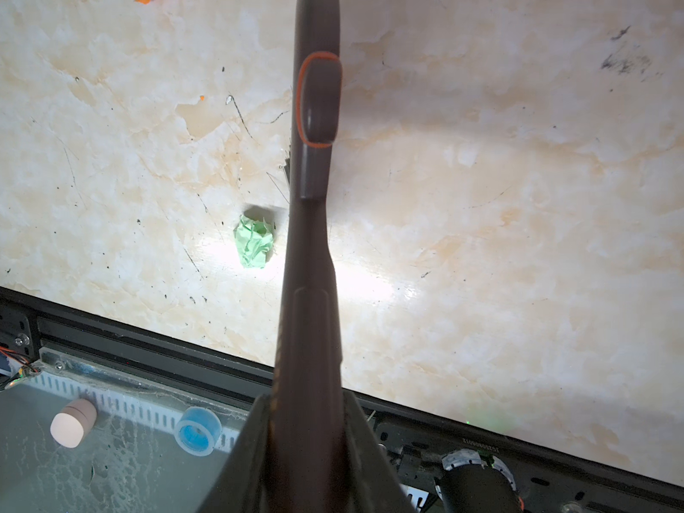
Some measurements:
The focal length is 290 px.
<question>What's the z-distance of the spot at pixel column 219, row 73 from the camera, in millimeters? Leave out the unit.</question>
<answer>213</answer>
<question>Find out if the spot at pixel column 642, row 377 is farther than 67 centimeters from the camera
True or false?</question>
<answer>false</answer>
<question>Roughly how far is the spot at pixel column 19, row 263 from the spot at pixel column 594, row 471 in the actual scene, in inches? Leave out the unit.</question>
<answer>24.5</answer>
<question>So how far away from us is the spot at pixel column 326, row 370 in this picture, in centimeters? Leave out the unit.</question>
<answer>8.2</answer>
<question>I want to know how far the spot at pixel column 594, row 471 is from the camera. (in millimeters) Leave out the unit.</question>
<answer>306</answer>
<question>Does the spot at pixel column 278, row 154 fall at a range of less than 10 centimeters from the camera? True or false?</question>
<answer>false</answer>
